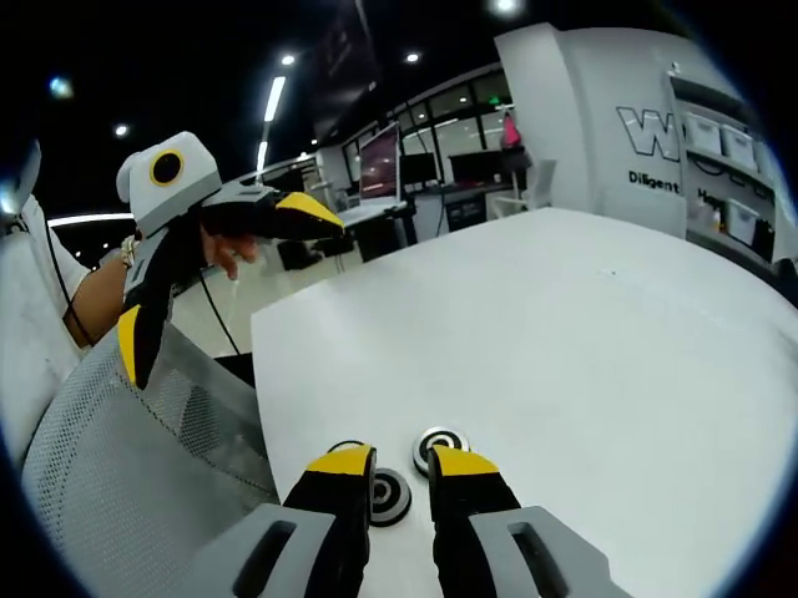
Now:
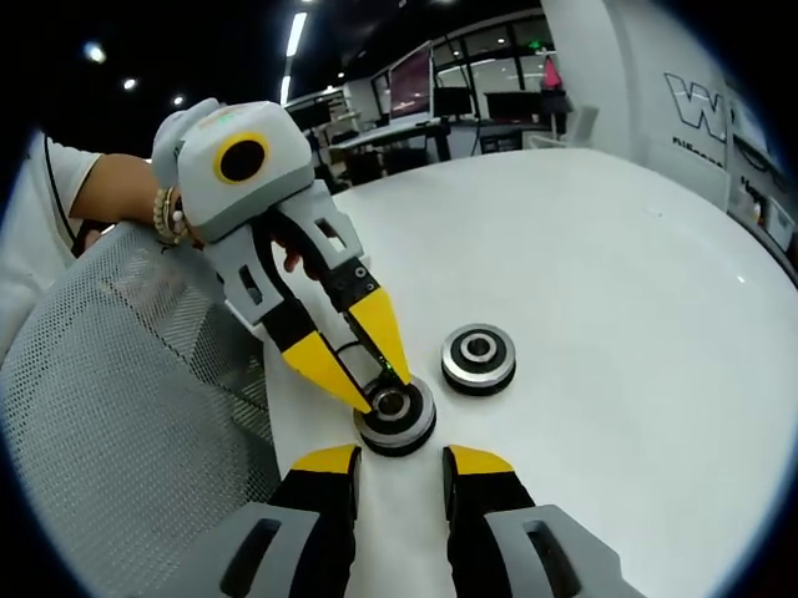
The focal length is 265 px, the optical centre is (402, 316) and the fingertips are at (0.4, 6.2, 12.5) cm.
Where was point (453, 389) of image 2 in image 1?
[423, 476]
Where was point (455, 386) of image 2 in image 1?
[425, 474]
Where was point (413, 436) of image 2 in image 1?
[394, 513]
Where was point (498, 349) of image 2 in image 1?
[455, 445]
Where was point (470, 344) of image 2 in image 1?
[434, 443]
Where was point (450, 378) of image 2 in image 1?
[420, 469]
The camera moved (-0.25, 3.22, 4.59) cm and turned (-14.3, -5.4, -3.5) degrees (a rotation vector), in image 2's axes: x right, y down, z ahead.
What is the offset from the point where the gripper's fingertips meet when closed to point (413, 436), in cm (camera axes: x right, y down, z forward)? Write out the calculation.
Same point in image 1: (394, 513)
Lens distortion: too large to triangulate
Estimated depth ≈ 11.6 cm
Right of the camera ≈ 0.5 cm
Down from the camera ≈ 5.7 cm
From the fingertips = (right, down, depth) - fingertips = (0.5, 5.7, 11.6) - (0.4, 6.2, 12.5) = (0.1, -0.5, -0.9) cm
Between the fingers? yes
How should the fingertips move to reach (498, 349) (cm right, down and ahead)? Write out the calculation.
Same point in image 1: (455, 445)
Lens distortion: small
Corrected for the turn = (455, 445) rotated by (14.3, 5.4, 3.5) degrees = (470, 376)
Parallax in x = 470 - 498 = -28 px
Pixels from centre = 470 - 402 = 68 px
Depth = (focal length · move right - pixels from centre · move ahead) / parallax = (265 · (-0.25) - 68 · 4.59) / (-28) = (-66.25 - 312.12) / (-28) = -378.37 / (-28) = 13.5 cm
Right of the camera ≈ 5.2 cm
Down from the camera ≈ 1.8 cm
From the fingertips = (right, down, depth) - fingertips = (5.2, 1.8, 13.5) - (0.4, 6.2, 12.5) = (4.8, -4.4, 1.0) cm
Between the fingers? no
